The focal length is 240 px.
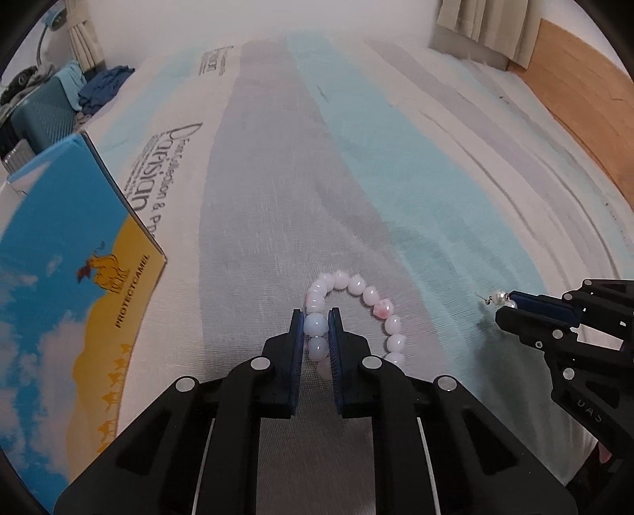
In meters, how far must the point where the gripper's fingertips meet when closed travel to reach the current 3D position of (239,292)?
0.055

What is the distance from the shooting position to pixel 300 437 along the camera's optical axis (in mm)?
106

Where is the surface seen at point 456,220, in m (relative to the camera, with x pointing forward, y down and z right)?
(0.195, -0.036, 0.129)

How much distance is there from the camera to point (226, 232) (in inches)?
7.06

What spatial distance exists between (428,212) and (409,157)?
0.297 feet

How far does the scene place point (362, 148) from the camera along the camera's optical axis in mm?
254

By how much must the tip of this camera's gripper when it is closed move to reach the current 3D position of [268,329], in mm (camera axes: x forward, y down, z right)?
(9, 7, -28)

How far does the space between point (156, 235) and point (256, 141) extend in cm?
16.0

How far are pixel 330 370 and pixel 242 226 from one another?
12.5cm

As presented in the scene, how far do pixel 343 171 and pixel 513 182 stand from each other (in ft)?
0.836

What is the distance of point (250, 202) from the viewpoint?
199 mm

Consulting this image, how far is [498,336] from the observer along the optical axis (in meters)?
0.137

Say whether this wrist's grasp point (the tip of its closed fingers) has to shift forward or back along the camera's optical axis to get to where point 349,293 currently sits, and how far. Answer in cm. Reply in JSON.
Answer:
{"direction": "forward", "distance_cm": 2.3}

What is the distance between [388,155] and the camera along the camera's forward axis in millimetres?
248

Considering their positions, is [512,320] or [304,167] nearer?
[512,320]

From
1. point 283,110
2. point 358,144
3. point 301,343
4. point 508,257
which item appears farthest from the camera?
point 283,110

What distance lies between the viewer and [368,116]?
0.309 meters

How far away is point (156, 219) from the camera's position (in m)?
0.188

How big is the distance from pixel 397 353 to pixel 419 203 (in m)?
0.139

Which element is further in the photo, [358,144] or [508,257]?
[358,144]

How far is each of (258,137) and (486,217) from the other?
10.73 inches

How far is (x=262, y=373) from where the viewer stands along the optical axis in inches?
2.88

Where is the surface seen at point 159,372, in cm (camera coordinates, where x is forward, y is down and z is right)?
(11.8, 7.1, -9.8)

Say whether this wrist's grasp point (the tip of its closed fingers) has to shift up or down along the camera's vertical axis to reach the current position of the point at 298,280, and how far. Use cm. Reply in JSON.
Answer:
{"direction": "up", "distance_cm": 2.1}

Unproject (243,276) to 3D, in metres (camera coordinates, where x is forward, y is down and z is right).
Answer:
(0.159, 0.011, -0.049)

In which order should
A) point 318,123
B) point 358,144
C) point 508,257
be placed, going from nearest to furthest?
point 508,257 → point 358,144 → point 318,123
